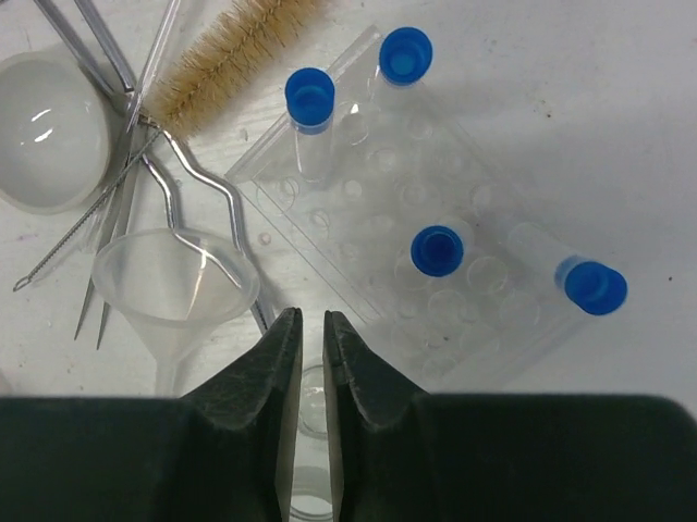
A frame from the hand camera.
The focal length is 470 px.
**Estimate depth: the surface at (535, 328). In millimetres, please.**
About 217 millimetres

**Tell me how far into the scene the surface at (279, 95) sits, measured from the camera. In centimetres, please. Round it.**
About 20 centimetres

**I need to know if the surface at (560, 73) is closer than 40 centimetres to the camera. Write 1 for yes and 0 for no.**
1

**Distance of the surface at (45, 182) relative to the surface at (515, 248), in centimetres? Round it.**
About 21 centimetres

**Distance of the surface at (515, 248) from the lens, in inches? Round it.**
About 8 inches

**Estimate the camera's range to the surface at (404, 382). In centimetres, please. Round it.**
About 9 centimetres

